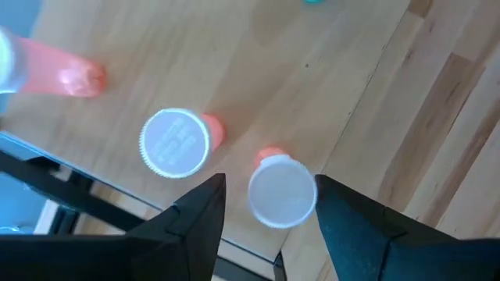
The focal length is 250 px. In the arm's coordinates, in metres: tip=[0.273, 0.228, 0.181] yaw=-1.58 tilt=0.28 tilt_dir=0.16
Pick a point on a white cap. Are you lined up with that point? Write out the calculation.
White cap: at (282, 186)
Going straight down, the gripper lands at: (275, 186)
Gap right in the picture: about 0.002 m
Gap up in the picture: about 0.004 m
Picture right, in the arm's axes = (cos(yaw), sin(yaw)) = (cos(-1.58), sin(-1.58)) = (-0.009, -1.000)
Picture up, in the arm's axes = (-sin(yaw), cos(yaw)) = (1.000, -0.009)
Move = gap right * picture right + gap up * picture up = 0.002 * (-0.009, -1.000) + 0.004 * (1.000, -0.009) = (0.004, -0.002) m
Target = tip + move = (0.273, 0.228) + (0.004, -0.002) = (0.277, 0.226) m
Length of the move = sqrt(0.004^2 + (-0.002)^2) = 0.004 m
Lined up (within 0.02 m)? 0.004 < 0.02, so yes
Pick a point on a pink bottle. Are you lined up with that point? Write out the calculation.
Pink bottle: at (41, 69)
Going straight down, the gripper lands at: (275, 186)
Gap right in the picture: about -0.102 m
Gap up in the picture: about 0.052 m
Picture right, in the arm's axes = (cos(yaw), sin(yaw)) = (cos(-1.58), sin(-1.58)) = (-0.009, -1.000)
Picture up, in the arm's axes = (-sin(yaw), cos(yaw)) = (1.000, -0.009)
Move = gap right * picture right + gap up * picture up = -0.102 * (-0.009, -1.000) + 0.052 * (1.000, -0.009) = (0.053, 0.102) m
Target = tip + move = (0.273, 0.228) + (0.053, 0.102) = (0.326, 0.330) m
Length of the move = sqrt(0.053^2 + 0.102^2) = 0.115 m
Lined up (within 0.02 m)? 0.115 >= 0.02, so no
